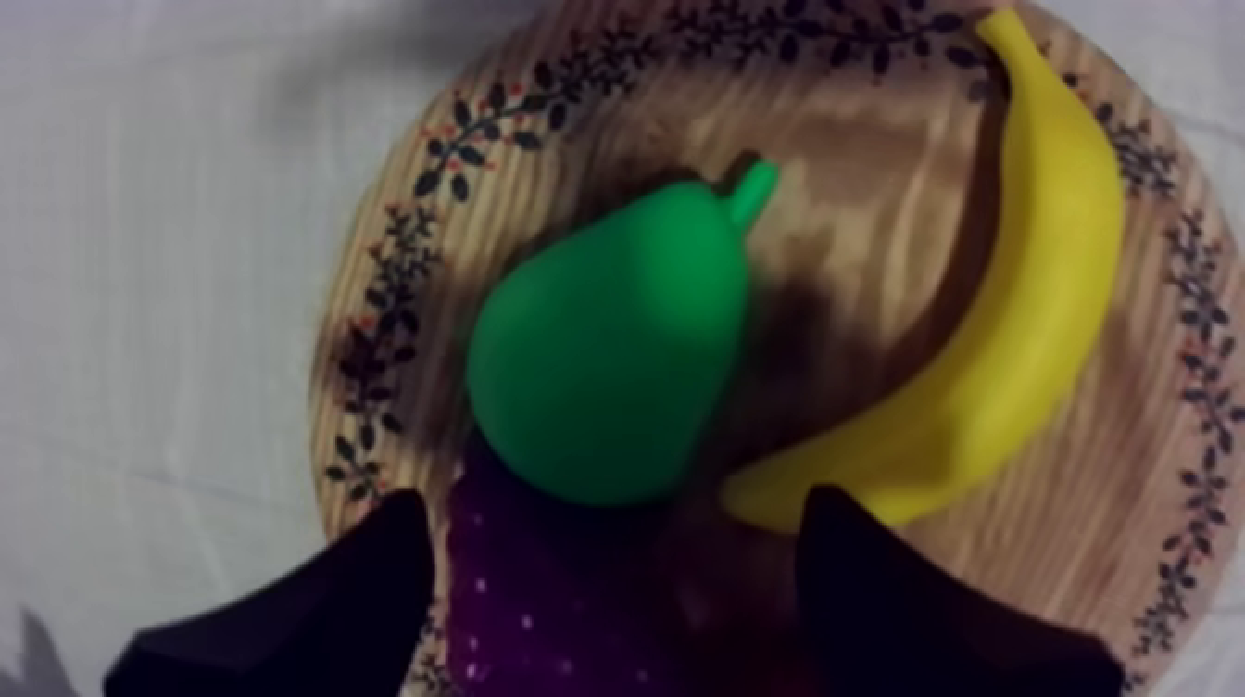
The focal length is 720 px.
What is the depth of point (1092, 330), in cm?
15.0
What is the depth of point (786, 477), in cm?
18.0
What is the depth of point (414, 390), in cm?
20.6
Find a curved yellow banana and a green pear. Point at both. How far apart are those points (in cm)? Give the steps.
Curved yellow banana: at (1010, 353), depth ~ 15.3 cm
Green pear: at (603, 362), depth ~ 15.6 cm
Difference in the image plane ~ 9.5 cm
Depth difference = 15.6 - 15.3 = 0.3 cm
Total distance = sqrt(difference in the image plane**2 + depth difference**2) = sqrt(9.5**2 + 0.3**2) = 9.5 cm
